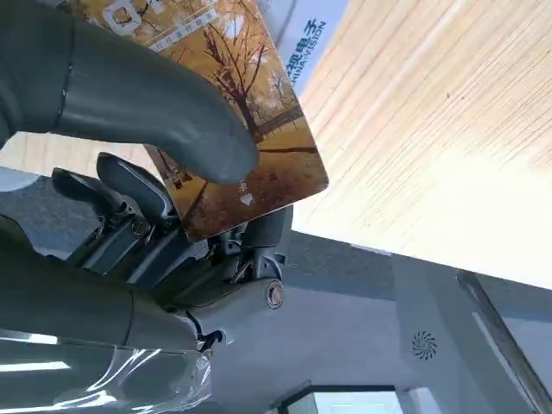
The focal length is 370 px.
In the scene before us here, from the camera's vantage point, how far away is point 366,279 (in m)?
1.96

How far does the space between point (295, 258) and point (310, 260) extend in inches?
3.18

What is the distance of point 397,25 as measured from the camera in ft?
0.51

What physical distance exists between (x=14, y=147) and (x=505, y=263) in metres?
0.37

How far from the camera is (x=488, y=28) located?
0.17 meters

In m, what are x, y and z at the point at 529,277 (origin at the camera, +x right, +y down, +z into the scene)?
(0.237, 0.066, 0.365)

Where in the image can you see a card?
(266, 139)

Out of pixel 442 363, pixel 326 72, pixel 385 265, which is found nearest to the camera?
pixel 326 72

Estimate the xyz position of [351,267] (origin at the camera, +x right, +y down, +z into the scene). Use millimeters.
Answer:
(361, 295, 1832)

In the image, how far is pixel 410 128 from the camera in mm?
200

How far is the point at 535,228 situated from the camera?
0.30 meters

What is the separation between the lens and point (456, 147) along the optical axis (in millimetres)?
218

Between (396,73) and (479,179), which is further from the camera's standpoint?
(479,179)

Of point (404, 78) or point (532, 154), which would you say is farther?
point (532, 154)

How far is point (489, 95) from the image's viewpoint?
0.20 m

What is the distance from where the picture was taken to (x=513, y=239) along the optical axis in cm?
30.9

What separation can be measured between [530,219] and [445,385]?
1.06 meters

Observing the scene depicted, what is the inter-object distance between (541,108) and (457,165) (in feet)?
0.16
